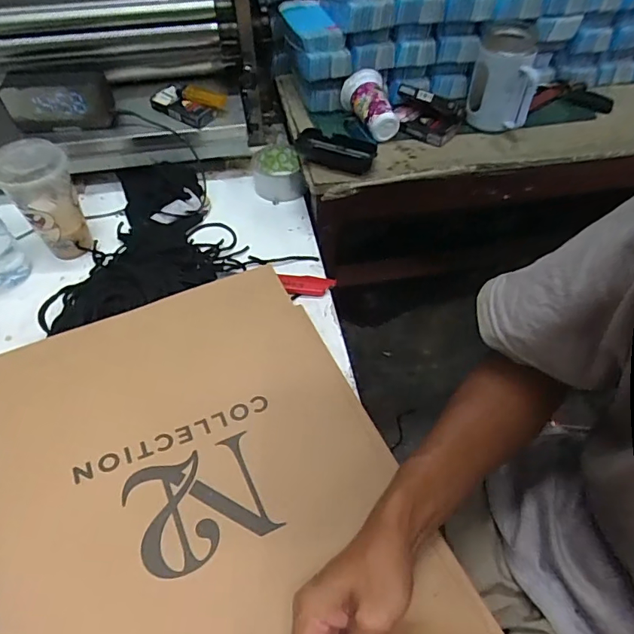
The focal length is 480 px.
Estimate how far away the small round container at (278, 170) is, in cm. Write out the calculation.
Edges: (278, 144), (278, 203)
Real span ≈ 9.7 cm
Span in pixels = 203 - 144 = 59 px
Depth = focal length · real span / span in pixels = 480 · 9.7 / 59 = 78.9 cm
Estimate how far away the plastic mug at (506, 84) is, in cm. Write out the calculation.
Edges: (517, 23), (493, 133)
Real span ≈ 16.7 cm
Span in pixels = √((517 - 493)² + (133 - 23)²) = 113 px
Depth = focal length · real span / span in pixels = 480 · 16.7 / 113 = 70.9 cm
